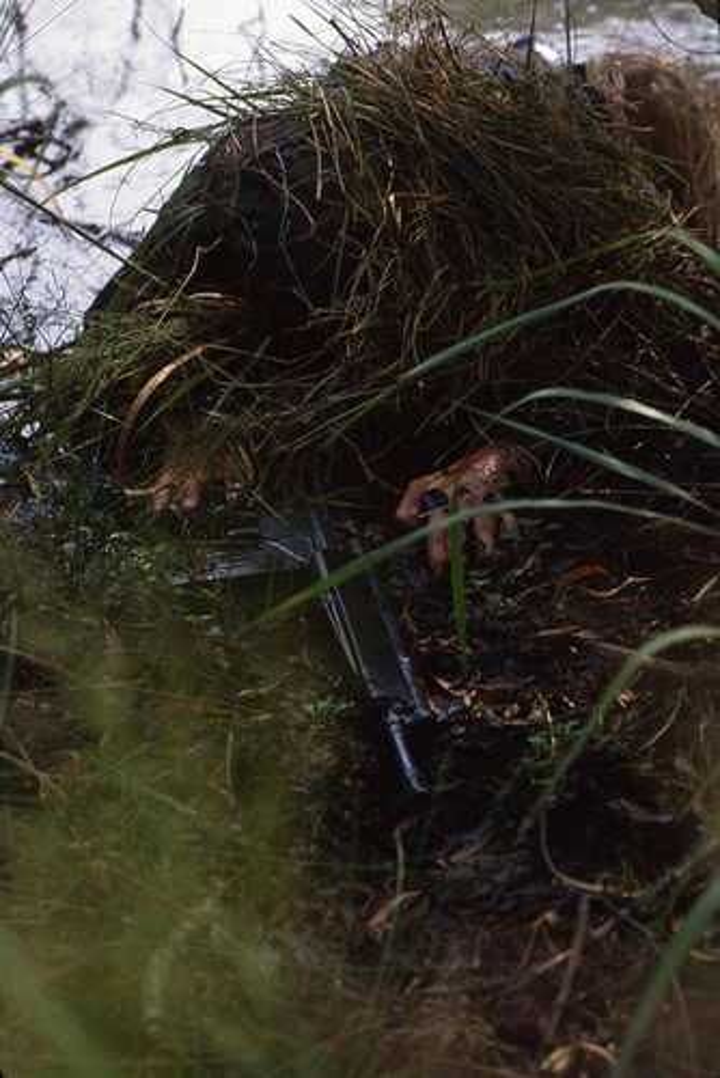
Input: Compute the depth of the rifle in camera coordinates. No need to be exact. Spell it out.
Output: Two hundred twenty-eight centimetres
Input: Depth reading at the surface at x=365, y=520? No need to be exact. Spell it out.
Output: Two hundred fifty-four centimetres
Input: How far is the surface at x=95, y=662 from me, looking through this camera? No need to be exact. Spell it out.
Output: Two hundred twenty-four centimetres
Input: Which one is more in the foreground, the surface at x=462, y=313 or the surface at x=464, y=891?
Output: The surface at x=464, y=891
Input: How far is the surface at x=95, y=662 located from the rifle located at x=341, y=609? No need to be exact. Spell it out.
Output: Thirty-one centimetres
